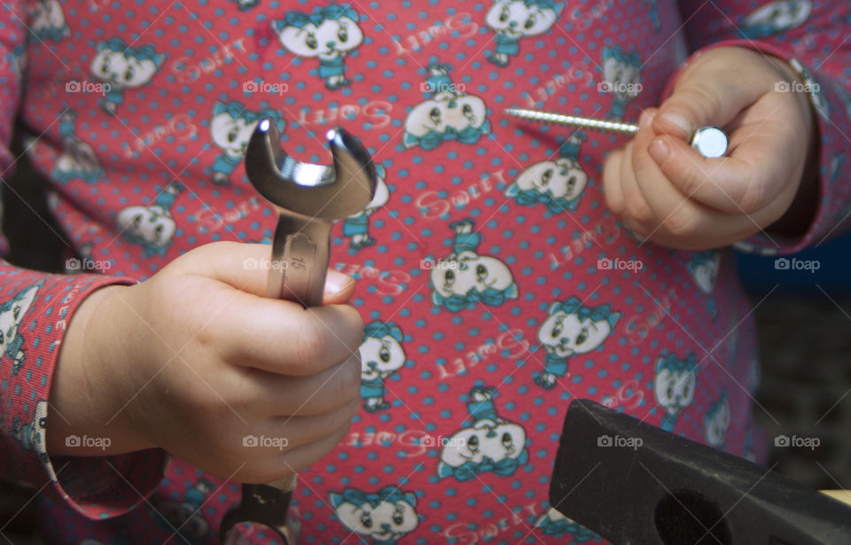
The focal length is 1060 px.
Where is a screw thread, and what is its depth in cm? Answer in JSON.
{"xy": [571, 120], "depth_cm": 26.2}
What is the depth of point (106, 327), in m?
0.234
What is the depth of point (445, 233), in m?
0.280
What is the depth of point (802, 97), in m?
0.291
